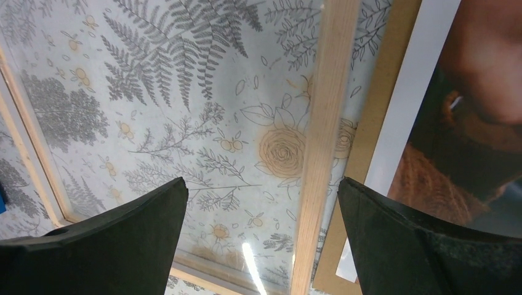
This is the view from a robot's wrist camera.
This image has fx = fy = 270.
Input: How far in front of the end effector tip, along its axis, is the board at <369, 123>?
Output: 3.5 cm.
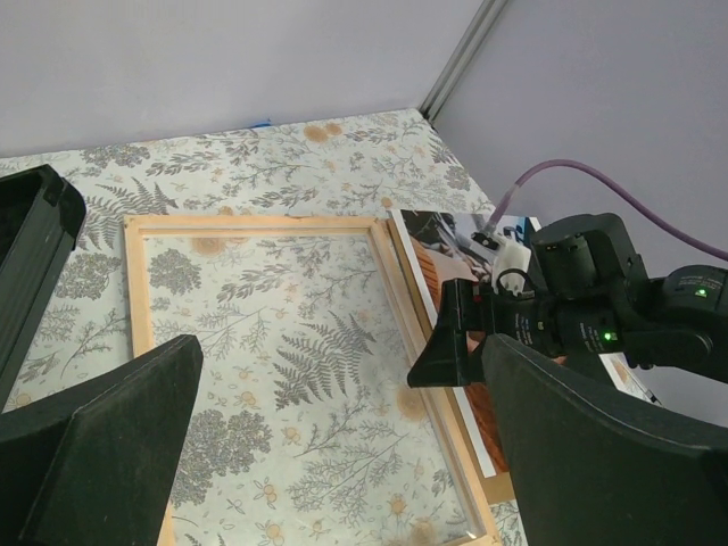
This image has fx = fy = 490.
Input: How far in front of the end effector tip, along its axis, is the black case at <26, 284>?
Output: 12.2 cm.
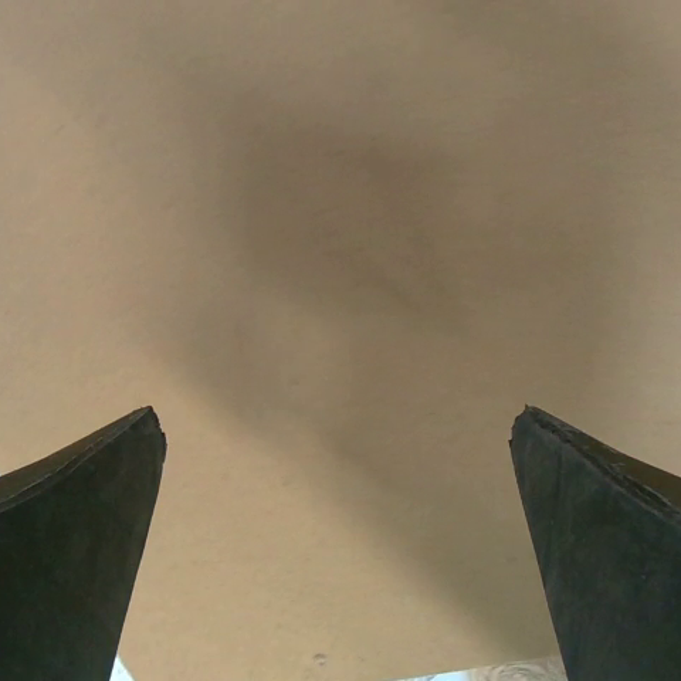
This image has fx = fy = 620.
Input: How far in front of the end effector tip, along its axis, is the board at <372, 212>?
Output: 5.7 cm.
